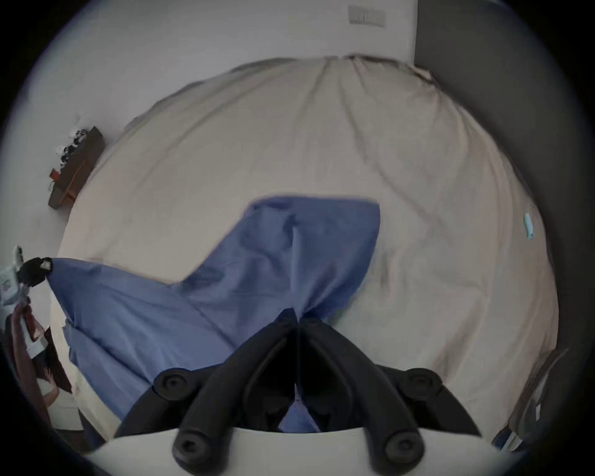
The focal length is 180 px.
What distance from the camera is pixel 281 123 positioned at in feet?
0.88

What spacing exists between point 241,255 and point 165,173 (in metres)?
0.27

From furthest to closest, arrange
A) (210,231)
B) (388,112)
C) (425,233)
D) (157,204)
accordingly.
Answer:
(388,112) → (157,204) → (210,231) → (425,233)

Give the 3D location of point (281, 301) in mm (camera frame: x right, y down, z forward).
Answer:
(-14, 57, 152)

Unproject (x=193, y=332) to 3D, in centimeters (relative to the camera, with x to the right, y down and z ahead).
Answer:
(-10.9, 9.8, 14.7)

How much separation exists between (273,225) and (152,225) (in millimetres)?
210

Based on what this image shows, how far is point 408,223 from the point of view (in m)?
0.17

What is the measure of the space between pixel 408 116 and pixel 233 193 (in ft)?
1.18

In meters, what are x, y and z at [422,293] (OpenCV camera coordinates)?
(0.123, 0.055, 0.140)

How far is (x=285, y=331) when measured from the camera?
78 millimetres

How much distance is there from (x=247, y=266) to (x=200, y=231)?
8.9cm

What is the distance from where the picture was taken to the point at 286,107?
0.29m

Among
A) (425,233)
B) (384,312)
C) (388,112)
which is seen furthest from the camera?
(388,112)

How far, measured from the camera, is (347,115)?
26.0cm

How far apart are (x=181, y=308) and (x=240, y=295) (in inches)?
3.08

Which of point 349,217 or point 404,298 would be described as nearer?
point 404,298

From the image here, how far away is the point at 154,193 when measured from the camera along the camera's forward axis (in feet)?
0.81

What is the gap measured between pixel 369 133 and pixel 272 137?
15.5cm

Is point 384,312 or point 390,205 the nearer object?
point 384,312

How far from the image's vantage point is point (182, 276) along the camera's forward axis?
6.96 inches

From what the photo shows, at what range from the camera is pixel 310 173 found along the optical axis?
0.21 metres

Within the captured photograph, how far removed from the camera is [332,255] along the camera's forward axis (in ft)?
0.51

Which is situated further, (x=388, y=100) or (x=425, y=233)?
(x=388, y=100)
